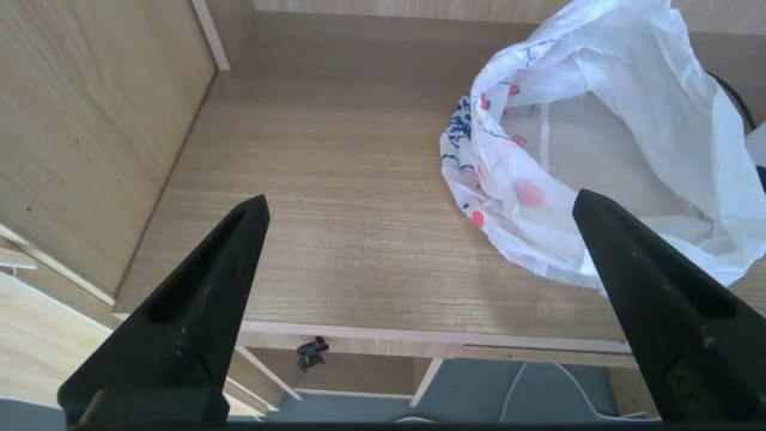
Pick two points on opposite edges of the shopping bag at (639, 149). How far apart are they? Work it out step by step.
Physical size ≈ 23.9 cm
Opposite edges: (489, 240), (728, 96)
Apparent size = sqrt((728 - 489)^2 + (240 - 96)^2) = 279 px
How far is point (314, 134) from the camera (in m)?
0.427
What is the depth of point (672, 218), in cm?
36.4
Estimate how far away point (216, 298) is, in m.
0.088
